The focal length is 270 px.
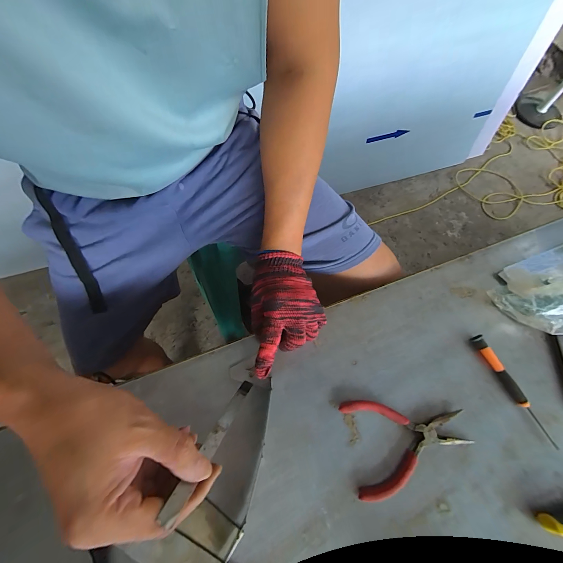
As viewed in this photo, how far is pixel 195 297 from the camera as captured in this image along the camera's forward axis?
1206 millimetres

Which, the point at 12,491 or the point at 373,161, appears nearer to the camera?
the point at 12,491

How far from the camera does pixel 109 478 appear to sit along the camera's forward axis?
0.561ft

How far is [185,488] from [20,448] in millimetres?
262

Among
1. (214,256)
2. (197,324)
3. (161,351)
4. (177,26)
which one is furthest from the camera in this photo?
(197,324)

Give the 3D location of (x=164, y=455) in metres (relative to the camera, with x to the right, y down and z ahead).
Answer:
(-0.082, 0.123, 0.193)

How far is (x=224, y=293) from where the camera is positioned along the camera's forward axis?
2.173ft

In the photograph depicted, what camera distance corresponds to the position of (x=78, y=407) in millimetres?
182

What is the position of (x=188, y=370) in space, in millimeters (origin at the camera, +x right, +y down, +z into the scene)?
(-119, 115, 352)

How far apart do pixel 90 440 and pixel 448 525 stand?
0.37 meters

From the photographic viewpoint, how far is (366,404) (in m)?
0.33

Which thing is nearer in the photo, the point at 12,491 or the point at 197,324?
the point at 12,491

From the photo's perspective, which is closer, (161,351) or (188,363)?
(188,363)

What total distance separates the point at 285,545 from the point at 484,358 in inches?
13.16

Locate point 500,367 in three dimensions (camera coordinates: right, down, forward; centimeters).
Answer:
(28.7, 11.3, 35.9)

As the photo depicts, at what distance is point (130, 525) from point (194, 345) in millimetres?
987

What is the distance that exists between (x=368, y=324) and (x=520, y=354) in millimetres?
212

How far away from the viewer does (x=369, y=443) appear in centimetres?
32.7

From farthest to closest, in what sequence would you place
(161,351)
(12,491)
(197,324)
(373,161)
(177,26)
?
1. (373,161)
2. (197,324)
3. (161,351)
4. (12,491)
5. (177,26)

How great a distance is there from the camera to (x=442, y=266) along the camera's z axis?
427 millimetres

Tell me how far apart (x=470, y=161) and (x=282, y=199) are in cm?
171.5

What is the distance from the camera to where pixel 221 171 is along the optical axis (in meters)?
0.41

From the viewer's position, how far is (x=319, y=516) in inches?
11.73
